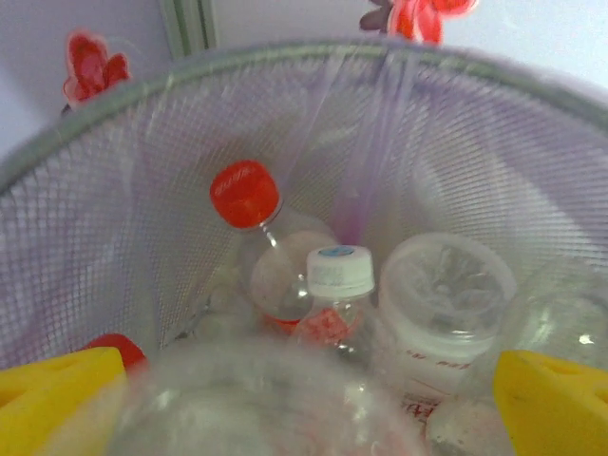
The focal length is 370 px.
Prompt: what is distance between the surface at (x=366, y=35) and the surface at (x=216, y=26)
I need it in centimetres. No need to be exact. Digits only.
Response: 15

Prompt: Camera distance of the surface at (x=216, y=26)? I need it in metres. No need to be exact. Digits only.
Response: 0.37

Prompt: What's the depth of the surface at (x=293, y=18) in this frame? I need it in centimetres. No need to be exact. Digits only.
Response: 33

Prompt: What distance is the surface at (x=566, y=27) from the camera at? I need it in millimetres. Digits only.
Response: 267

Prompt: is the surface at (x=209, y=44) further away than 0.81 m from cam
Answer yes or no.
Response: No.

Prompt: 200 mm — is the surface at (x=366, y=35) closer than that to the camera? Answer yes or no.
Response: No.

